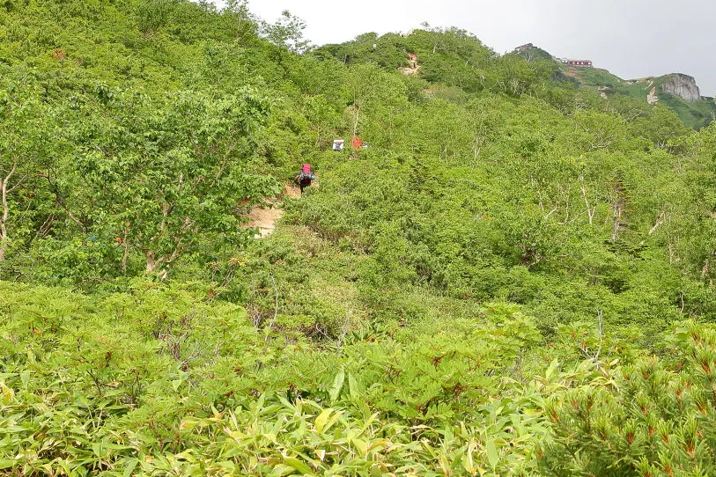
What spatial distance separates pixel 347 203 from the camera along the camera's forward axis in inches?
724

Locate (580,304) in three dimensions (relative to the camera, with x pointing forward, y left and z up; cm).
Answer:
(1529, -668, -198)

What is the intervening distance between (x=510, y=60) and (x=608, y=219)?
4068 centimetres

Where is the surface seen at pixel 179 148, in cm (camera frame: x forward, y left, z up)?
(860, 295, 150)

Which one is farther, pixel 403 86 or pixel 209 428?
pixel 403 86

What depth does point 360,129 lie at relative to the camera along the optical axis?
27.0 m

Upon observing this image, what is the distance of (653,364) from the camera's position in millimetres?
1926

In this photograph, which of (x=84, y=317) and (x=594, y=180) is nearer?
(x=84, y=317)

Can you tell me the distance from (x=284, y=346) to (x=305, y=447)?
6.53 ft

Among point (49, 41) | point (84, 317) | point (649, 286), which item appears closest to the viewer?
point (84, 317)

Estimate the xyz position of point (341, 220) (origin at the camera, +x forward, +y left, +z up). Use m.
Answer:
(17.29, 0.55, 0.62)

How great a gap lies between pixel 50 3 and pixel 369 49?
37.8 meters

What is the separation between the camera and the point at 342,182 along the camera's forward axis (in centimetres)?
2033

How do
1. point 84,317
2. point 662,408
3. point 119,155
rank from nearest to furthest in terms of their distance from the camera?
point 662,408
point 84,317
point 119,155

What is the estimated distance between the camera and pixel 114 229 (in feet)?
27.9

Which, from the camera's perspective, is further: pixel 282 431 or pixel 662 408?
pixel 282 431

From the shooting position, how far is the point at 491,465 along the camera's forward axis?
2238 millimetres

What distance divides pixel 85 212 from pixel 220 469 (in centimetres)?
819

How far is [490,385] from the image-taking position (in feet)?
9.33

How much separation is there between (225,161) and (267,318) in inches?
112

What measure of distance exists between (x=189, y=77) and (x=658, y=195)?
22.5 m

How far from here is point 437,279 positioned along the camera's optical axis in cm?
1611

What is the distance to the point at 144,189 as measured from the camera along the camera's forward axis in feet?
27.5
